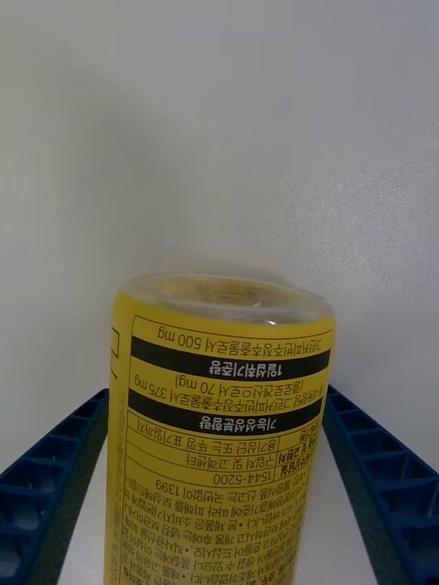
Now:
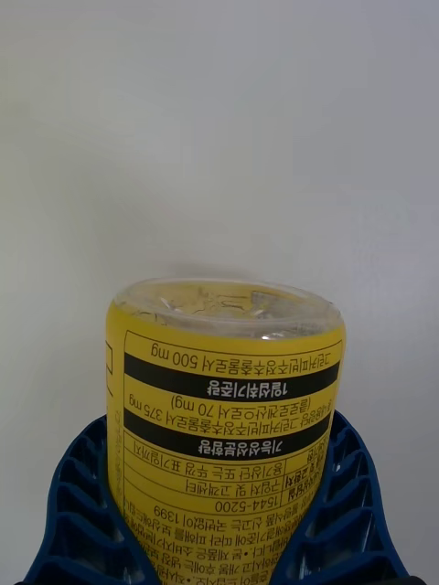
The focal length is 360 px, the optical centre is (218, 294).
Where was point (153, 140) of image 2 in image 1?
[152, 16]
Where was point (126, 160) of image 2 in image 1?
[114, 44]
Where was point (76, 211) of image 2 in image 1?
[43, 115]
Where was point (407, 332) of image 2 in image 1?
out of view
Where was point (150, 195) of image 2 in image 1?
[145, 98]
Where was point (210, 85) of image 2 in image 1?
out of view
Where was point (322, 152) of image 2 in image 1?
[389, 50]
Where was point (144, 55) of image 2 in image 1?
out of view
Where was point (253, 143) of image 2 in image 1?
[294, 31]
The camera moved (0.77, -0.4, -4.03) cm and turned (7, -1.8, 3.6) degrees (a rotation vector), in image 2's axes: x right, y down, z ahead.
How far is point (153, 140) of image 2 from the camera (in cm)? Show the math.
Match in image 1: (152, 16)
Lens distortion: small
With the camera's turn undone = (152, 16) rotated by (-7, 1.8, -3.6) degrees = (154, 86)
Parallax in y = 86 - 140 = -54 px
Pixels from centre = 86 - 294 = -208 px
Depth = (focal length * move down - pixels from centre * move ahead) / parallax = (360 * (-0.4) - (-208) * (-4.03)) / (-54) = (-144 - 838.24) / (-54) = -982.24 / (-54) = 18.2 cm
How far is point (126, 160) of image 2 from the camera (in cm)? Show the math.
Match in image 1: (114, 44)
Lens distortion: small
With the camera's turn undone = (114, 44) rotated by (-7, 1.8, -3.6) degrees = (120, 112)
Parallax in y = 112 - 160 = -48 px
Pixels from centre = 112 - 294 = -182 px
Depth = (focal length * move down - pixels from centre * move ahead) / parallax = (360 * (-0.4) - (-182) * (-4.03)) / (-48) = (-144 - 733.46) / (-48) = -877.46 / (-48) = 18.3 cm
